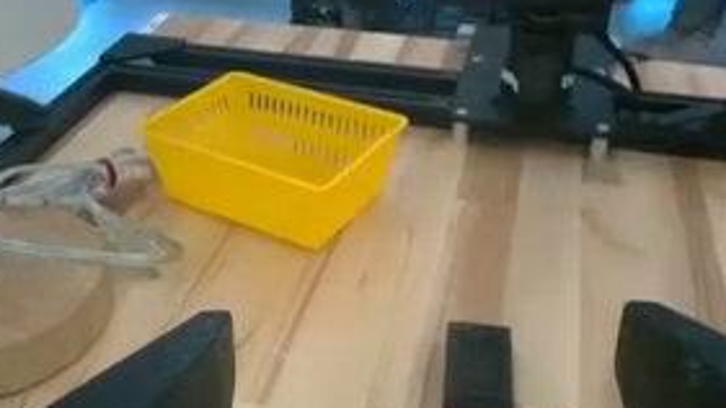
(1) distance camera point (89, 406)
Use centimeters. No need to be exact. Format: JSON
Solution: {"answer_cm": 8}
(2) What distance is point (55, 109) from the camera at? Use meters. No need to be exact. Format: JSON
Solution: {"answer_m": 0.67}
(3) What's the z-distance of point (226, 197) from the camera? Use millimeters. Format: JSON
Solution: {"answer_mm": 556}
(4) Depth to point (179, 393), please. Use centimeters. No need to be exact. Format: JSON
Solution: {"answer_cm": 8}
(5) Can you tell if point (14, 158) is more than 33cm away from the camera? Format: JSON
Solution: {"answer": true}
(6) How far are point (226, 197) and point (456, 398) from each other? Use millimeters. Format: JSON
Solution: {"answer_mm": 220}
